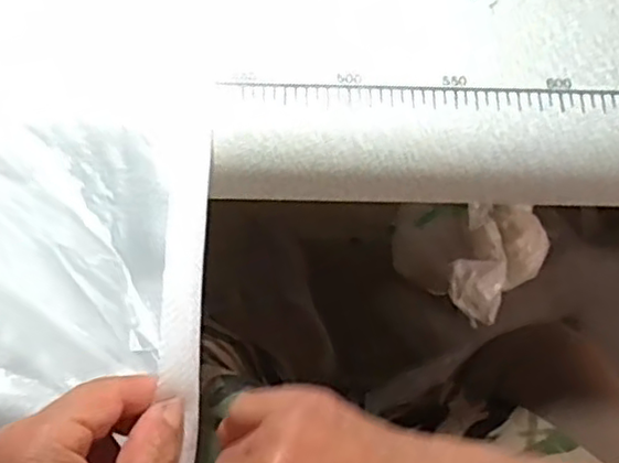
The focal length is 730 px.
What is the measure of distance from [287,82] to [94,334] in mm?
148

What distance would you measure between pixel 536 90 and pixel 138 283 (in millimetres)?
207

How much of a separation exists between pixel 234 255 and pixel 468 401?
34.0cm

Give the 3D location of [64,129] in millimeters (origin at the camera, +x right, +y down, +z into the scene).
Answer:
(-112, -45, 338)

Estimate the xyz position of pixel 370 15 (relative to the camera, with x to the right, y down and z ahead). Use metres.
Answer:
(0.030, -0.105, 0.374)

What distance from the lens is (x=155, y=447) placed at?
0.257 meters

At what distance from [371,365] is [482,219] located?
437mm

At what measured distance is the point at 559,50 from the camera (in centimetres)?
36.6

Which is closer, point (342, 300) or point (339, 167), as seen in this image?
point (339, 167)

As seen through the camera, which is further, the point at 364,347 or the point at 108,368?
the point at 364,347

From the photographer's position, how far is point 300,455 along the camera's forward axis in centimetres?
25.9

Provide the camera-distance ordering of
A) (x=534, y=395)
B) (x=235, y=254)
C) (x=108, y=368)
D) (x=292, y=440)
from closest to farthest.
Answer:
(x=292, y=440) → (x=108, y=368) → (x=534, y=395) → (x=235, y=254)

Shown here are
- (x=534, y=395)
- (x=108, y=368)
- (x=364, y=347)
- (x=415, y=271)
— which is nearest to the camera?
(x=108, y=368)

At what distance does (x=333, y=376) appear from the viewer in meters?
0.856

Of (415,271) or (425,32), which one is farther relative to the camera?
(415,271)

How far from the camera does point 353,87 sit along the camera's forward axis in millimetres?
354

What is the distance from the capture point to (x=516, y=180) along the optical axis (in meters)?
0.354

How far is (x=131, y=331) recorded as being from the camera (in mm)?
310

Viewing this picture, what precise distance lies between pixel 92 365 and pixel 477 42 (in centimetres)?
23.6

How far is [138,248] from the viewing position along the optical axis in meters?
0.328

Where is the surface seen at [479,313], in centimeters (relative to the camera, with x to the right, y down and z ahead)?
(12.2, 6.1, 52.1)

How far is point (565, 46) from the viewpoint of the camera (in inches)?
14.45

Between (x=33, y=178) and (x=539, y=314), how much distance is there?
2.283ft
